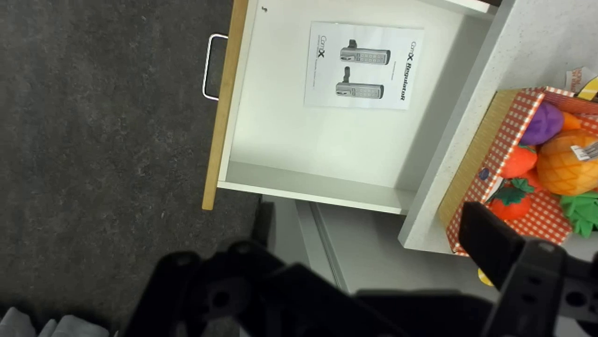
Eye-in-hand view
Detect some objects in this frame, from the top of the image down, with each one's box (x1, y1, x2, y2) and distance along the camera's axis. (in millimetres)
1. white open drawer: [203, 0, 546, 252], 674 mm
2. white instruction leaflet: [305, 22, 424, 110], 633 mm
3. red checkered basket: [439, 87, 598, 255], 484 mm
4. purple toy eggplant: [520, 102, 564, 146], 485 mm
5. orange toy carrot: [562, 111, 581, 131], 505 mm
6. orange toy pineapple: [537, 129, 598, 196], 497 mm
7. red toy tomato: [500, 145, 538, 179], 511 mm
8. red toy tomato: [515, 168, 544, 192], 562 mm
9. red toy tomato: [489, 187, 532, 220], 566 mm

